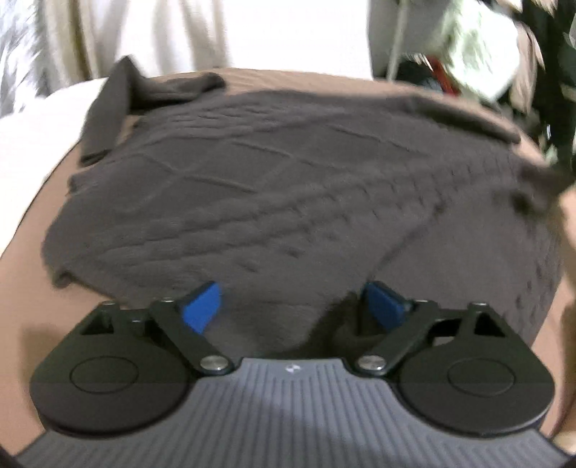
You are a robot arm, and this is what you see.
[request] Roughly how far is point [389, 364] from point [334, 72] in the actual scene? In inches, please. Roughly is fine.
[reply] 34in
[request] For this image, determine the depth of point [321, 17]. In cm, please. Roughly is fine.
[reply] 60cm
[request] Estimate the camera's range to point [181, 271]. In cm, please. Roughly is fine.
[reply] 18cm
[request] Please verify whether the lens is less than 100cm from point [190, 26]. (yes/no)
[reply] yes
